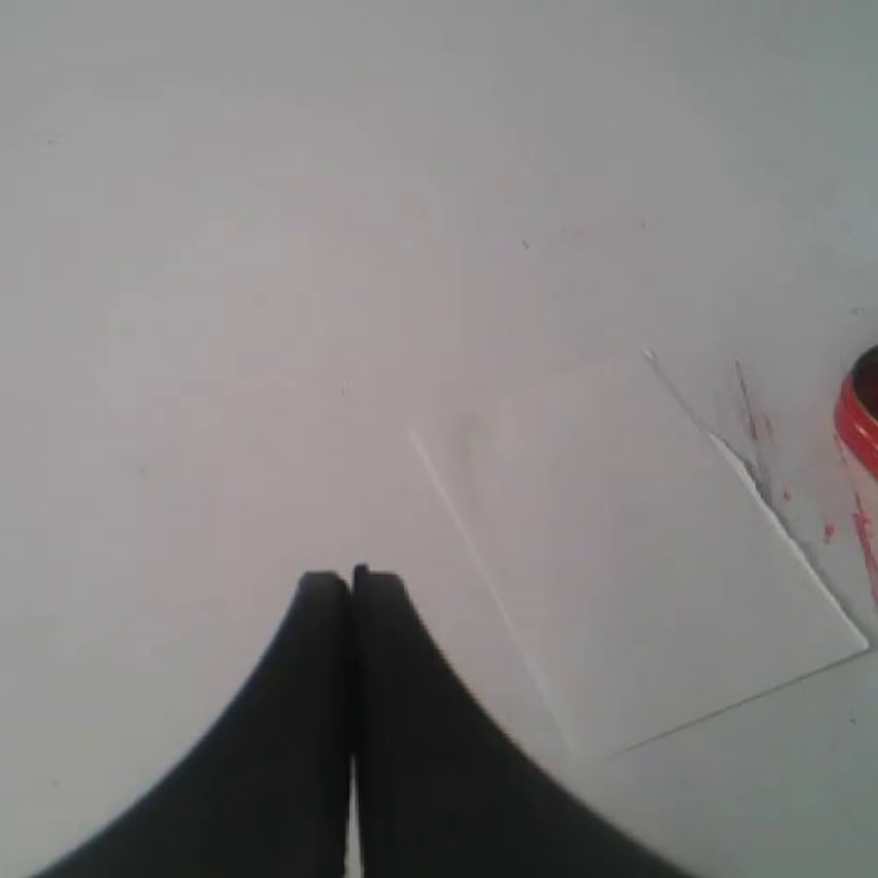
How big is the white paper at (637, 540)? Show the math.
Real size: about 13.7 cm
Edges: (555, 381), (724, 707)
Size in the image = sqrt((724 - 555)^2 + (707 - 381)^2) = 367 px
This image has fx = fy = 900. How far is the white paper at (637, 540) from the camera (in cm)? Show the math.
Distance = focal length * real size / size in the image = 900 * 13.7 / 367 = 33.6 cm
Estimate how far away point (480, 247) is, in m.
0.425
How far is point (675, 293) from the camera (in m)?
0.397
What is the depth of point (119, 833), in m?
0.065
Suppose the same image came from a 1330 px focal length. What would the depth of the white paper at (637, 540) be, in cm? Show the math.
Distance = focal length * real size / size in the image = 1330 * 13.7 / 367 = 49.6 cm
